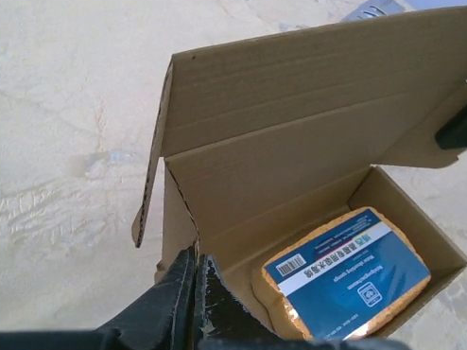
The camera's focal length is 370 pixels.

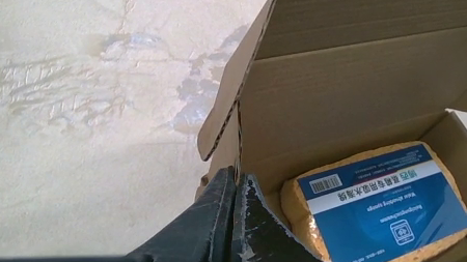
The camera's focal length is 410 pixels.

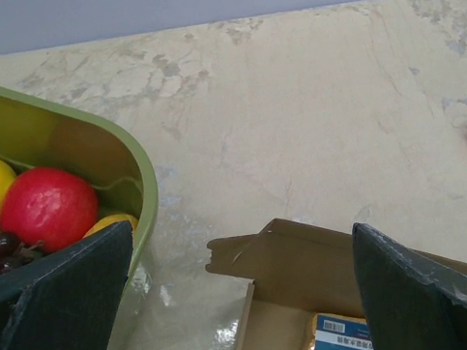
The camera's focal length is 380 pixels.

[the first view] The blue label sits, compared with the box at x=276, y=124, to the right in the photo.
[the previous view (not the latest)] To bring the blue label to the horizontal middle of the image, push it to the left.
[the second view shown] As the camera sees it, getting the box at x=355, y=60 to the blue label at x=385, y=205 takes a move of 36 mm right, 75 mm down and 75 mm forward.
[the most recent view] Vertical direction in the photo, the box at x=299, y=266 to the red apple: up.
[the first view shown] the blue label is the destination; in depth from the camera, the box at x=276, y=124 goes farther
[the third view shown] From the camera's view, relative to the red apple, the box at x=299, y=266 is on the right.
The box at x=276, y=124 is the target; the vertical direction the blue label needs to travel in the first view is up.
